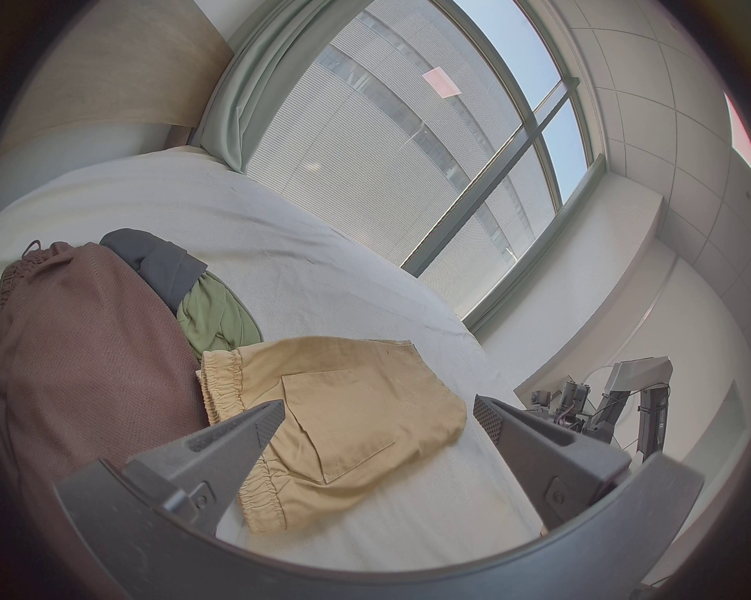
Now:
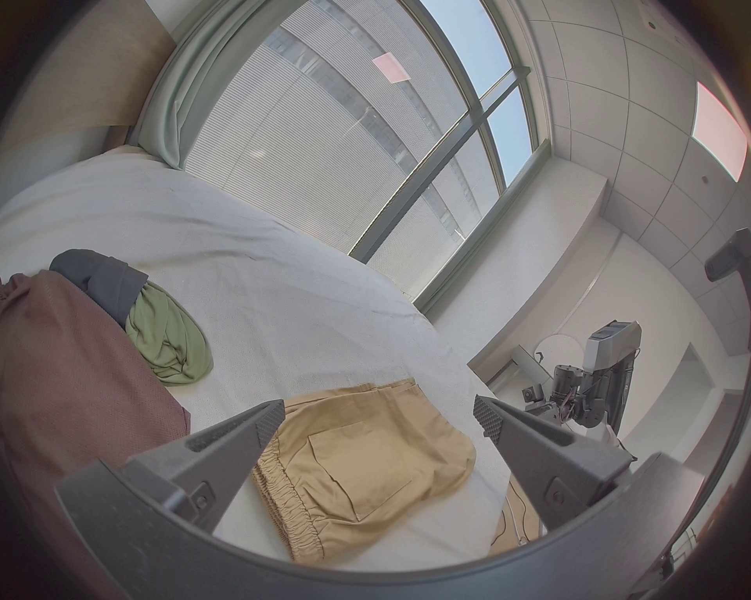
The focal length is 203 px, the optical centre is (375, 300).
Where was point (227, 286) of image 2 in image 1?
[285, 285]
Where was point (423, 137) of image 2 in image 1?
[474, 153]
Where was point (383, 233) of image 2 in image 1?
[437, 247]
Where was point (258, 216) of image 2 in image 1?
[316, 222]
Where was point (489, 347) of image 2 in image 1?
[537, 375]
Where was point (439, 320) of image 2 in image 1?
[488, 341]
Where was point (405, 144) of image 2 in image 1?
[456, 160]
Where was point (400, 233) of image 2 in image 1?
[454, 248]
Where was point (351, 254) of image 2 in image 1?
[403, 267]
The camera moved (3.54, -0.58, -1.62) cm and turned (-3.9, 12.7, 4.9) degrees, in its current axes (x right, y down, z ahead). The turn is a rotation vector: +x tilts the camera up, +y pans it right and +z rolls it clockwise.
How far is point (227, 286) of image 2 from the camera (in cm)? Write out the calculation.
In image 1: (285, 285)
Lens distortion: too large to triangulate
Depth by eye ≈ 35.2 cm
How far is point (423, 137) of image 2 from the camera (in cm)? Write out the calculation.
In image 1: (474, 153)
Lens distortion: too large to triangulate
Depth by eye ≈ 123.3 cm
